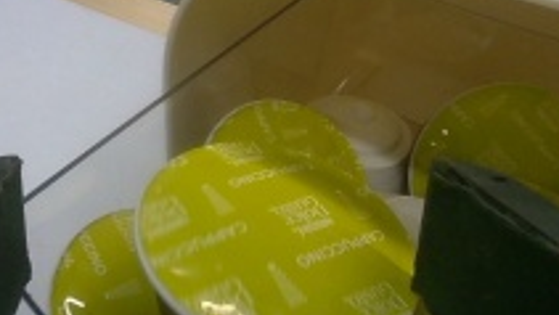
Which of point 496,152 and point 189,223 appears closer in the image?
point 189,223

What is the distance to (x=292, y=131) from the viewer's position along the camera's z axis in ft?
0.524

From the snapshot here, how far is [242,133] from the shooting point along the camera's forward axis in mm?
156

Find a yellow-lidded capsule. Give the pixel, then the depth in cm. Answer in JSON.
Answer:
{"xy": [271, 255], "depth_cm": 12.9}

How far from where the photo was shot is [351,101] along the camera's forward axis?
18.9 cm

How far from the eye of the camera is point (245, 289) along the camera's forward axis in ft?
0.400

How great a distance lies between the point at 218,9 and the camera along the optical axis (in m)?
0.139

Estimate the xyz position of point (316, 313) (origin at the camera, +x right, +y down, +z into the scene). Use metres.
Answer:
(0.007, 0.032, 0.122)

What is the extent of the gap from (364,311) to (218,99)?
0.076 metres

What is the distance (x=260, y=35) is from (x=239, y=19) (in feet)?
0.073

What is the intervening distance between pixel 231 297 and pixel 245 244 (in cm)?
1.4

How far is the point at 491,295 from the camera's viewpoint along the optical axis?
0.282 feet

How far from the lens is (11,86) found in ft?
1.286

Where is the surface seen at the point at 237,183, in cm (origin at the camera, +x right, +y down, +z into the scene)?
(-1.0, 0.6, 12.9)

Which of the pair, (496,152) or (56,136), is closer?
(496,152)

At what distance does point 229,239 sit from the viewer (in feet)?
0.424

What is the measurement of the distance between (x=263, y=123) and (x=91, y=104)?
0.269 m

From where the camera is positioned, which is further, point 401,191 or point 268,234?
point 401,191
